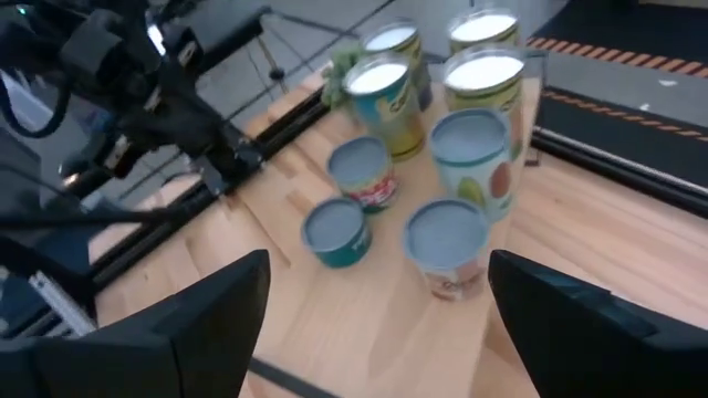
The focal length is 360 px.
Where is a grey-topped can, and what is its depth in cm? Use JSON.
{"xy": [470, 133], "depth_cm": 29.4}
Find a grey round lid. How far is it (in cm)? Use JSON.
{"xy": [333, 222], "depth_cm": 35.5}
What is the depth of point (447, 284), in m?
0.27
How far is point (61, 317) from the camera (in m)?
0.66
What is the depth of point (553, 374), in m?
0.08
